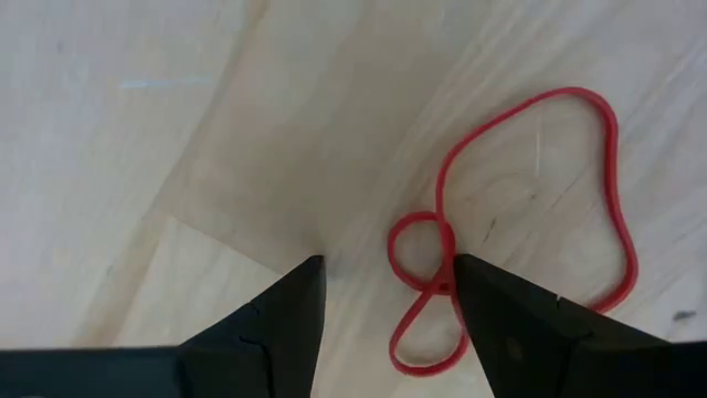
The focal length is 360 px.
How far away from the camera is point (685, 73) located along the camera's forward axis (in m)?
0.084

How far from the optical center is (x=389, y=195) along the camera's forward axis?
3.79 inches

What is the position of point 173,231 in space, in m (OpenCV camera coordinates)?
(-0.052, 0.008, 0.101)

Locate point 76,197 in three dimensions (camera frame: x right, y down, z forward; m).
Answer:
(-0.078, -0.001, 0.098)

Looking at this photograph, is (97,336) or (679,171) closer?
(679,171)

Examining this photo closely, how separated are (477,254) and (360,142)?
0.151 feet

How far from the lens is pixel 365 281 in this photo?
10.5cm

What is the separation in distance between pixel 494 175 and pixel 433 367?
0.212ft

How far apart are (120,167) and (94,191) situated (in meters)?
0.011

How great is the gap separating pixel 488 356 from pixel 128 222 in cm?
10.3

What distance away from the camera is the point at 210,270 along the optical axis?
105 mm

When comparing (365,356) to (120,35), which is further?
(365,356)

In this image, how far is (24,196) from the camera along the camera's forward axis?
98 mm

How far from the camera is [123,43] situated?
0.277ft

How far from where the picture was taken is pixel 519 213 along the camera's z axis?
9.7cm

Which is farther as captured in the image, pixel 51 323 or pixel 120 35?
pixel 51 323

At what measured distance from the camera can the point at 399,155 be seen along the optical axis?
9.2 cm
